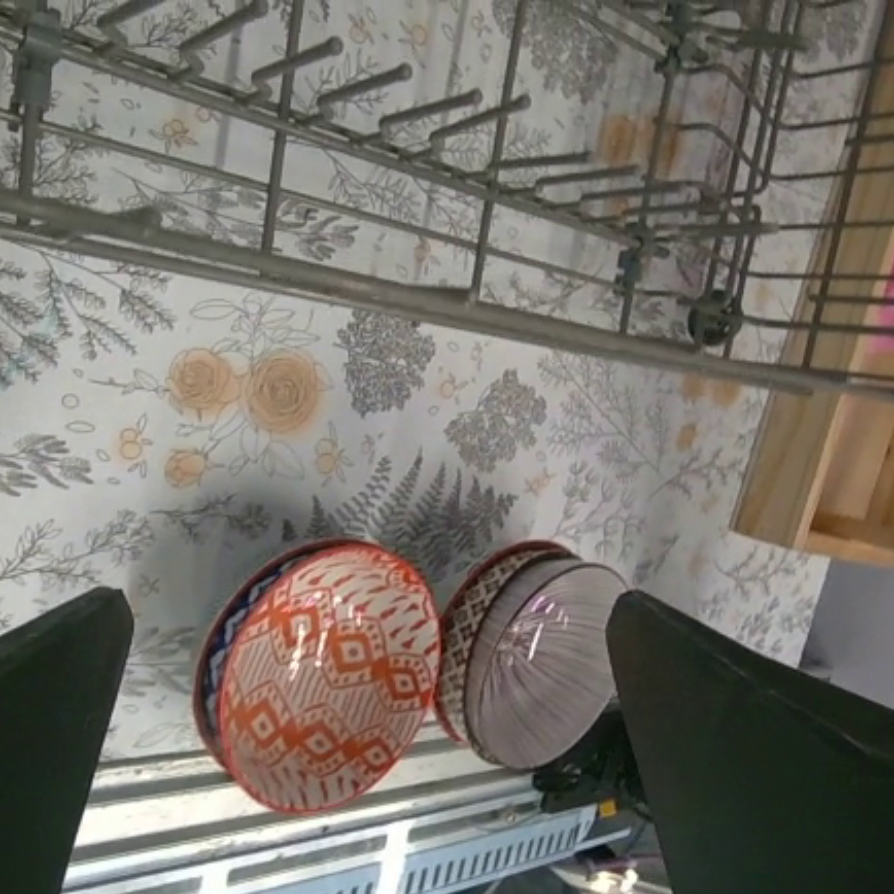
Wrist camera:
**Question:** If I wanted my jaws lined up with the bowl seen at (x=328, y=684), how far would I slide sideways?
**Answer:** left: 1.0 in

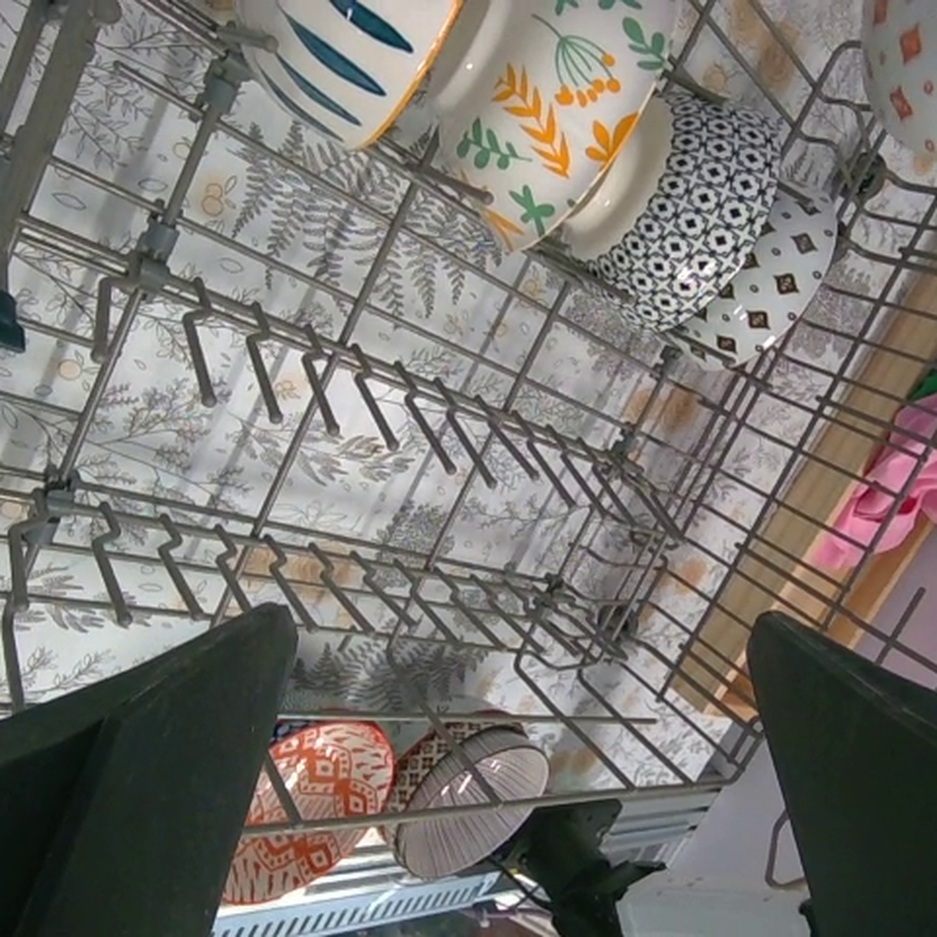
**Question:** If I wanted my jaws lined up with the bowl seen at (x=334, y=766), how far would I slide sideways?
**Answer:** left: 4.7 in

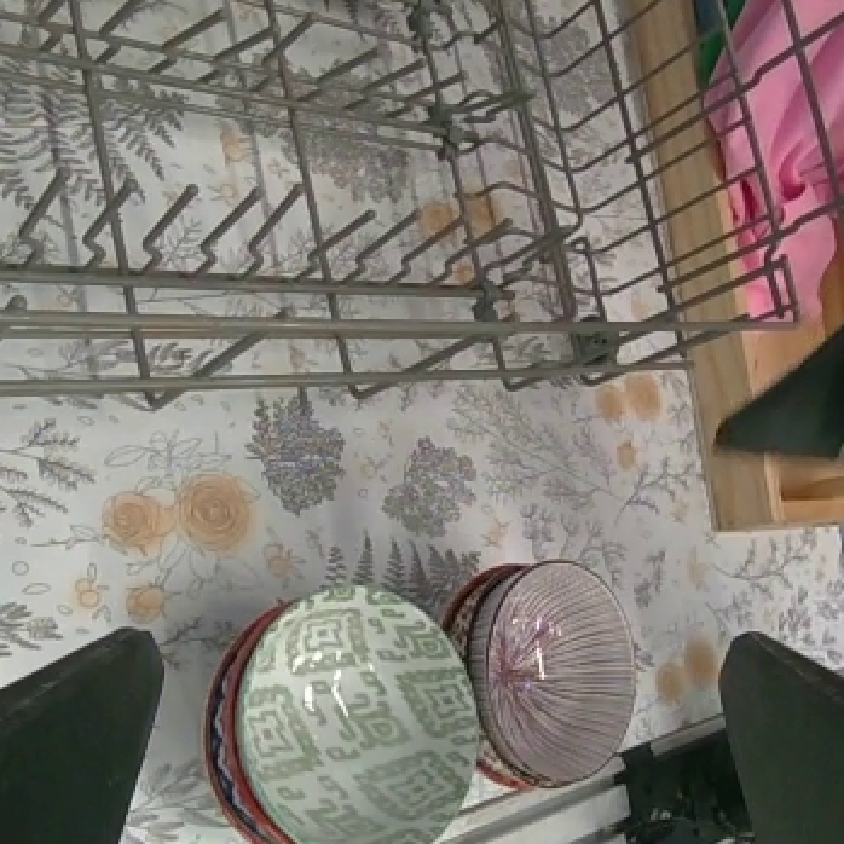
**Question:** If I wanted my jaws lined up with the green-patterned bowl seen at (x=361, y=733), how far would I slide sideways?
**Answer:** left: 1.7 in

